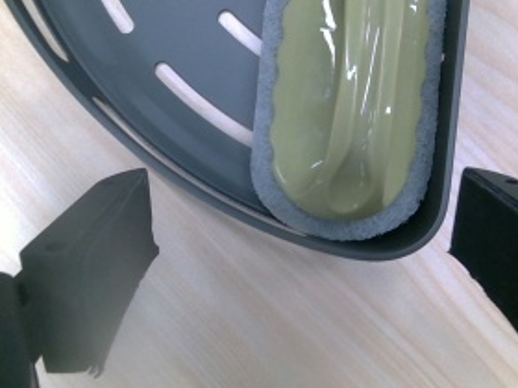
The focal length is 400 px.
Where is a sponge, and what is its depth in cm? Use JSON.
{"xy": [320, 207], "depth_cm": 15.8}
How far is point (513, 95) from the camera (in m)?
0.199
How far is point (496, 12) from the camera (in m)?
0.198
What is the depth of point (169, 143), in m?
0.198
